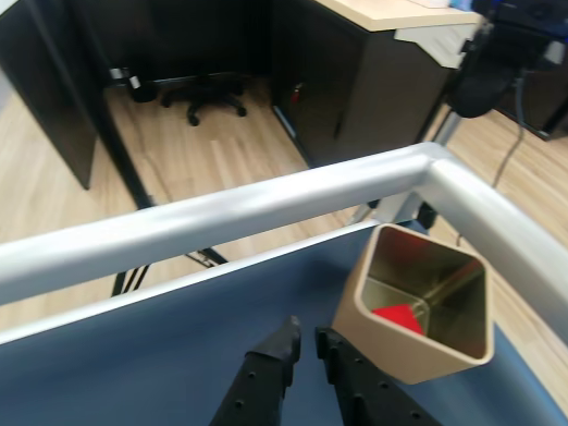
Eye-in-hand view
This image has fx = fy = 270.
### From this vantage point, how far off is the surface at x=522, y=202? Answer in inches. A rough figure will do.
~53 inches

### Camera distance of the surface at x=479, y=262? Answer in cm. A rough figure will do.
~20 centimeters

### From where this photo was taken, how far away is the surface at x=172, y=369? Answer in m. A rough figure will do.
~0.19 meters

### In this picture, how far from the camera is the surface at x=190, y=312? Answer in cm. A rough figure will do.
~22 centimeters

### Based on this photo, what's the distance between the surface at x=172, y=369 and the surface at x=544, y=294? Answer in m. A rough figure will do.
~0.26 meters

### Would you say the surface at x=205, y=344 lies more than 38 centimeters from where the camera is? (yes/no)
no

